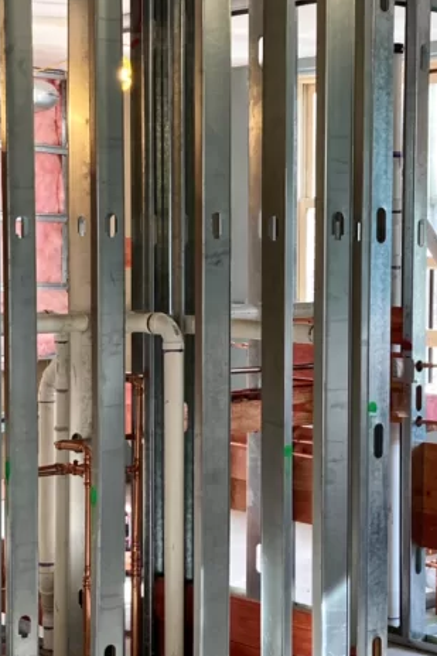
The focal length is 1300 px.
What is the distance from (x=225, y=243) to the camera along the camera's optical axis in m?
3.28

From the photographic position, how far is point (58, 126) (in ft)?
28.3

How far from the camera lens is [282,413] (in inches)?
129

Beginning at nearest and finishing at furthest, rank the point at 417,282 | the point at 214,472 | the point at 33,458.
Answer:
1. the point at 214,472
2. the point at 33,458
3. the point at 417,282

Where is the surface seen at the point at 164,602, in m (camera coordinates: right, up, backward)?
(-0.18, -0.91, -4.31)

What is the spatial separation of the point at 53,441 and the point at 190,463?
0.52 metres

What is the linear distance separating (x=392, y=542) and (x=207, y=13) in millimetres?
2592

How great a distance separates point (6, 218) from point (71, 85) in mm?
613

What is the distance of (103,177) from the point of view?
3.58m

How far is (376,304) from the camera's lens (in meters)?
3.72

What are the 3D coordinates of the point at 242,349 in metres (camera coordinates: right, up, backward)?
(0.12, -0.11, -6.70)

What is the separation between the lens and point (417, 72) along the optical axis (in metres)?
4.91

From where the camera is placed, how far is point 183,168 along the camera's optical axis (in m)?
4.28

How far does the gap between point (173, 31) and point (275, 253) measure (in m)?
1.28

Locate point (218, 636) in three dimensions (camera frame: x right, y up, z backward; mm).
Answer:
(0, -793, -3330)

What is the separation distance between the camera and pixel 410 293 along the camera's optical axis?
4857 millimetres

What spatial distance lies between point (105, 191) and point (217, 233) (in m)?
0.46

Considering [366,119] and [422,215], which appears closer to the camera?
[366,119]

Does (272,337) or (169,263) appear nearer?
(272,337)

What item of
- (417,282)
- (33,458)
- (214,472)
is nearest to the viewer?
(214,472)

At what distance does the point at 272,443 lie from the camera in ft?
10.7

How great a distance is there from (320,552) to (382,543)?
3.06 ft

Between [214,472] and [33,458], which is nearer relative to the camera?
[214,472]
